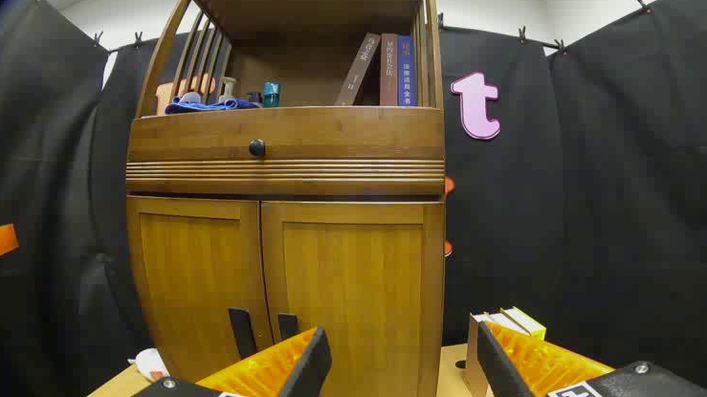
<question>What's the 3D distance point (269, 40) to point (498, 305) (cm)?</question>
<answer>136.1</answer>
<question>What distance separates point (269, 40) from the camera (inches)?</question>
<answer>33.8</answer>
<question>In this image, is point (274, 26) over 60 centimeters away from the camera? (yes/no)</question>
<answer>Yes.</answer>
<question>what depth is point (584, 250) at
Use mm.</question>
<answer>917</answer>
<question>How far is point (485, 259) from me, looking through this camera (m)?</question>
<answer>1.022</answer>
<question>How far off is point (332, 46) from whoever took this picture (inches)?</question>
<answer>33.9</answer>
